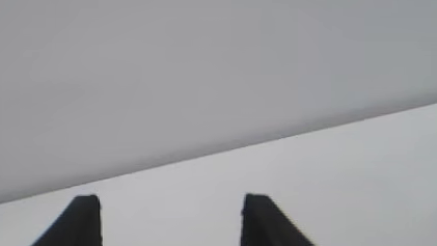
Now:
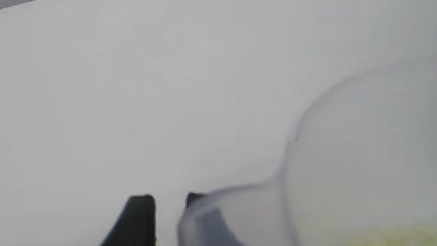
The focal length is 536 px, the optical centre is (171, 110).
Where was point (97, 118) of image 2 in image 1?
out of view
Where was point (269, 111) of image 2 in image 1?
out of view
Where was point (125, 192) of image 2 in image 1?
out of view
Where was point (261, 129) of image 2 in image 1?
out of view
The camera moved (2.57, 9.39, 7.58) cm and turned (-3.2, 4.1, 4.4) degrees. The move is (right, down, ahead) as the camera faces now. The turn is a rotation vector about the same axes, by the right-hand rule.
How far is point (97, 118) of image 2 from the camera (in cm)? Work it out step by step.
Same point in image 1: out of view, so can't triangulate
Depth ≈ 24.4 cm
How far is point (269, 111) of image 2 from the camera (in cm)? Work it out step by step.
Same point in image 1: out of view, so can't triangulate
Depth ≈ 23.4 cm
